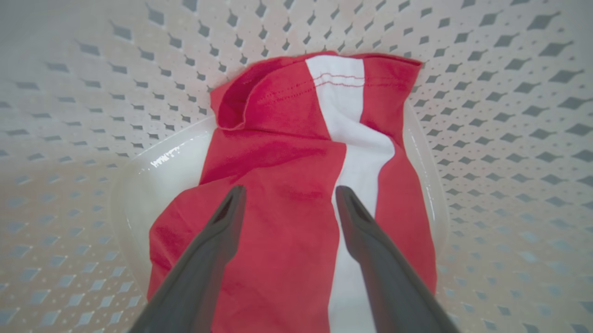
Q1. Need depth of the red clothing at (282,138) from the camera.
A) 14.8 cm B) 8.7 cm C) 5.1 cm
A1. A)

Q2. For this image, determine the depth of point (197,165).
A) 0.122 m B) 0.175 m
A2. B)

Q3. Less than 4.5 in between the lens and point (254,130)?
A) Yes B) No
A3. B)

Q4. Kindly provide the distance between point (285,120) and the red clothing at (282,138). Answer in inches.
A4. 0.5 in

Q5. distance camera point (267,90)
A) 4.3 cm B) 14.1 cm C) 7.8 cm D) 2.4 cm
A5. B)

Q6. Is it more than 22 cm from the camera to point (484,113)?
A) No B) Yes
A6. A)

